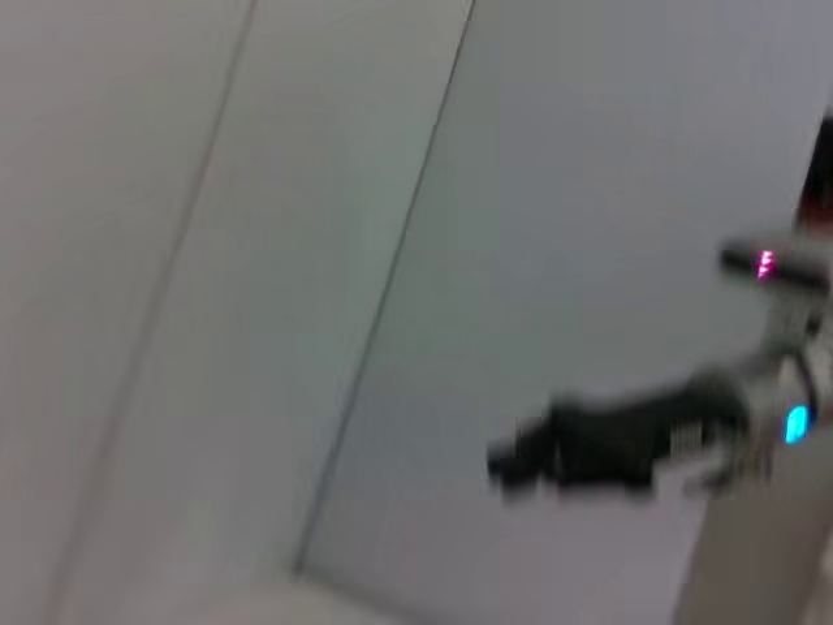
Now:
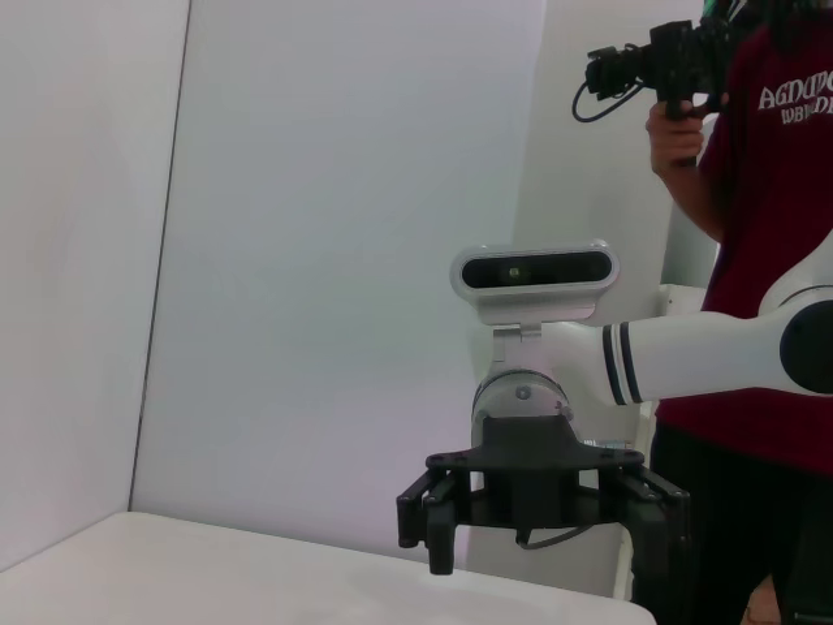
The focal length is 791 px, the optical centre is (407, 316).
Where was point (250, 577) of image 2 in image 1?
out of view
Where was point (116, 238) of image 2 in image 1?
[340, 326]
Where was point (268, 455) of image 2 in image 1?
[446, 576]
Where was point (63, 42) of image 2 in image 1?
[338, 134]
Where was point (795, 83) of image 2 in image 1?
out of view
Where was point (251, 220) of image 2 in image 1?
[470, 326]
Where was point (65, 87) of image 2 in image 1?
[331, 177]
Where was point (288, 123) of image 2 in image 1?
[524, 233]
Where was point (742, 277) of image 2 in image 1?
out of view
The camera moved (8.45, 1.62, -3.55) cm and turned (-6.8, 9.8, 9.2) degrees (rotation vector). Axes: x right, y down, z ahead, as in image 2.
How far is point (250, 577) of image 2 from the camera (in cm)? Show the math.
Match in image 1: out of view, so can't triangulate
Depth ≈ 74.8 cm
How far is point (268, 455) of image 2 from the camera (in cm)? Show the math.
Match in image 1: (446, 576)
Lens distortion: small
With the camera's turn undone = (446, 576) rotated by (6.8, -9.8, -9.2) degrees = (344, 478)
Disparity in x = 344 − 268 = 76 px
Pixels from centre = 344 − 407 = -63 px
Depth = (focal length × move right − pixels from centre × move ahead) ÷ disparity = (791 × 8.45 − (-63) × (-3.55)) ÷ 76 = (6683.95 − 223.65) ÷ 76 = 6460.3 ÷ 76 = 85.0 cm
